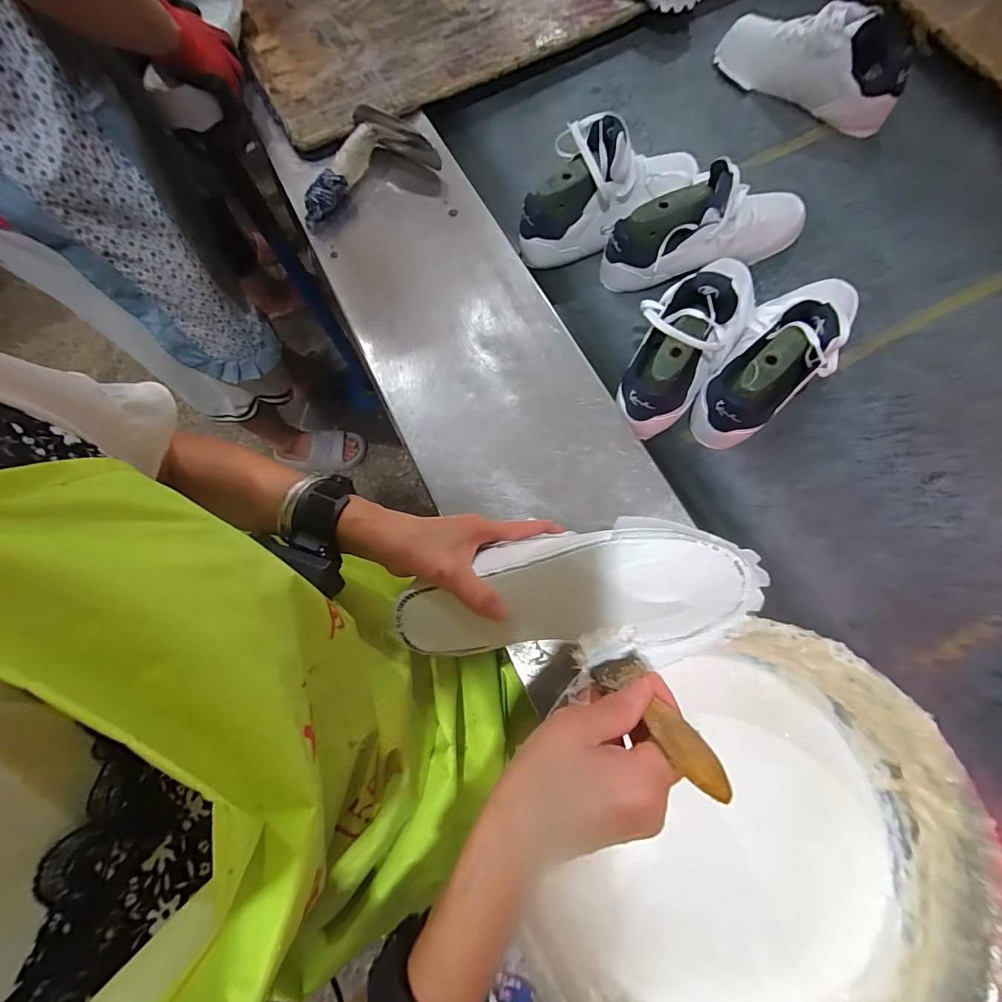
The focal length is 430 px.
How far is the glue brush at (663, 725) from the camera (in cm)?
26.2
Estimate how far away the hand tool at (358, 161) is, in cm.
62.4
